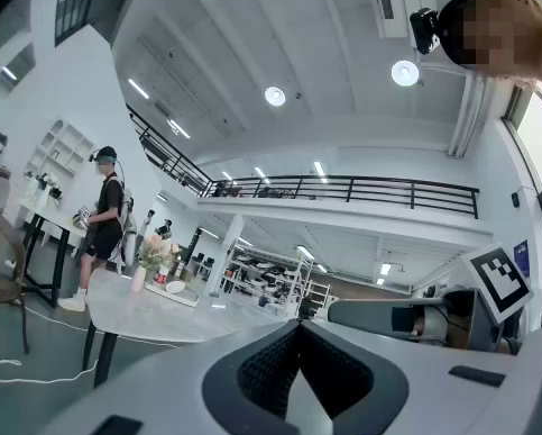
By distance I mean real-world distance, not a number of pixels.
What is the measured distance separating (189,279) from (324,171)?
7337mm

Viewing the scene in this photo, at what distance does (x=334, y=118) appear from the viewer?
4.921 metres

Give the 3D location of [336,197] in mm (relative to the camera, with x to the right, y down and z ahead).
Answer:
(1435, -477, 3609)

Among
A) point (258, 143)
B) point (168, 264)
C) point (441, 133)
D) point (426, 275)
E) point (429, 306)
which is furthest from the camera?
point (258, 143)

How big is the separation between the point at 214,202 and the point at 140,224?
2507 mm

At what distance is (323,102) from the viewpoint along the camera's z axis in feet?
15.316

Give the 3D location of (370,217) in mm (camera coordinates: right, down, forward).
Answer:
(1822, -37, 2790)

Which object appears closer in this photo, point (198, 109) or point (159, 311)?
point (159, 311)

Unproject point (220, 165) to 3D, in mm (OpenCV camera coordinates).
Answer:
(-2726, -2786, 9086)

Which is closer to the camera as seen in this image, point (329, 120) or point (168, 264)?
point (168, 264)

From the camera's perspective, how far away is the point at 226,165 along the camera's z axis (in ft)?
29.357

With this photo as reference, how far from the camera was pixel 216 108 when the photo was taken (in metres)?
6.378

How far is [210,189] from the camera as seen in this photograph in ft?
22.332

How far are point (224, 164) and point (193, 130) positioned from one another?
227.2 cm

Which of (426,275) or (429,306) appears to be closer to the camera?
(429,306)

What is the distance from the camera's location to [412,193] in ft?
8.812

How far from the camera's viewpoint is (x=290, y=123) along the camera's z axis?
591.5cm

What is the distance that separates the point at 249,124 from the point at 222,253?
17.417 feet

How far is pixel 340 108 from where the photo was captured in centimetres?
457.2

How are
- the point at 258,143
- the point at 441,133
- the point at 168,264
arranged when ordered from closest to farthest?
the point at 168,264 < the point at 441,133 < the point at 258,143

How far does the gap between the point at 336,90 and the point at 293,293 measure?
5494 mm

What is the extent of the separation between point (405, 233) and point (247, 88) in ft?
21.031

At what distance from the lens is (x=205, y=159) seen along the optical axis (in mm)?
8395
